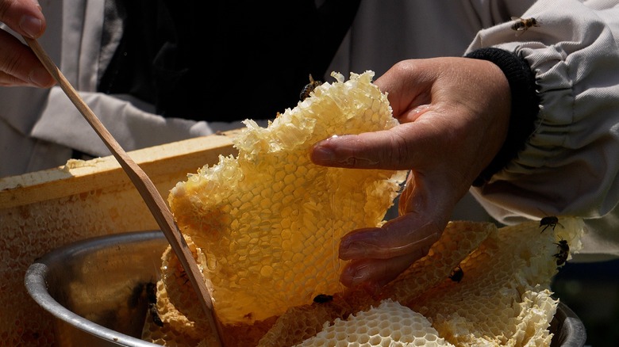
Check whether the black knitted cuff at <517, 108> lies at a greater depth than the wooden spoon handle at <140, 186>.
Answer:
Yes
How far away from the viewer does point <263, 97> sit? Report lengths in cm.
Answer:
Approximately 70.4 centimetres.
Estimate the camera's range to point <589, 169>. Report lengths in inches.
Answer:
It's about 21.8 inches away.
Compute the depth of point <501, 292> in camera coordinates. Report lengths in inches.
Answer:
Approximately 18.1 inches.
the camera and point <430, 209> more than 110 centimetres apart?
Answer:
No
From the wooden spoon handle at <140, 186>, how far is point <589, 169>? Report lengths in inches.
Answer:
That's roughly 10.3 inches.
